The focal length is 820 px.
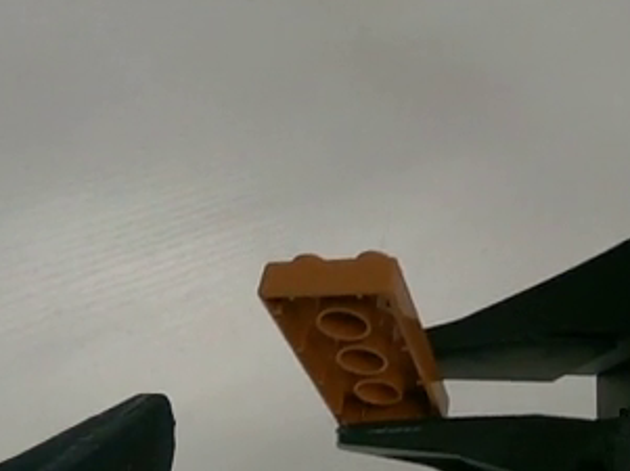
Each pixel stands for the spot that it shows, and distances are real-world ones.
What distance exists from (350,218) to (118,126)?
12.6 cm

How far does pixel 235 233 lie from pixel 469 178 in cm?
16.1

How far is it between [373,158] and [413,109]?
4.4cm

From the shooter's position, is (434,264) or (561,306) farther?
(434,264)

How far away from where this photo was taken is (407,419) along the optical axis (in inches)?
8.44

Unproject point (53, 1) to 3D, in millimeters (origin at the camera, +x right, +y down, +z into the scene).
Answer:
(-110, -99, 376)

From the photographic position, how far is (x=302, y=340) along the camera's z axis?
0.199m

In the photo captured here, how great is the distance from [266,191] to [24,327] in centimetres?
13.2

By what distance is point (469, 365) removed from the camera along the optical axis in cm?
21.2

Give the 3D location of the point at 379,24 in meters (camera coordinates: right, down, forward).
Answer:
(0.038, -0.118, 0.474)

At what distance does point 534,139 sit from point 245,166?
0.701ft

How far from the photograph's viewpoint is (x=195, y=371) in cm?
37.8

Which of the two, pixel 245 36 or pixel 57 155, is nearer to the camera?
pixel 57 155

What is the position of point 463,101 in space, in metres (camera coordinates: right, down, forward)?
(0.091, -0.081, 0.500)

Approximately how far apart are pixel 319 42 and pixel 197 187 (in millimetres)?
111

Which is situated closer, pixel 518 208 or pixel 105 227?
pixel 105 227

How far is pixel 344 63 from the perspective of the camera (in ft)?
1.493

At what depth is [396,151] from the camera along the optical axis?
465 millimetres

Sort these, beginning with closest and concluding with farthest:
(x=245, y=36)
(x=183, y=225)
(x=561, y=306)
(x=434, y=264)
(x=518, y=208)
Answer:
1. (x=561, y=306)
2. (x=183, y=225)
3. (x=245, y=36)
4. (x=434, y=264)
5. (x=518, y=208)

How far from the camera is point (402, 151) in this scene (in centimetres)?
46.6

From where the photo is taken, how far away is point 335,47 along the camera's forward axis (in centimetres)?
45.4

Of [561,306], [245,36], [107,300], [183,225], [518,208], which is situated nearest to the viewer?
[561,306]

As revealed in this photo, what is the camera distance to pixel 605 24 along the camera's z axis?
0.592 metres
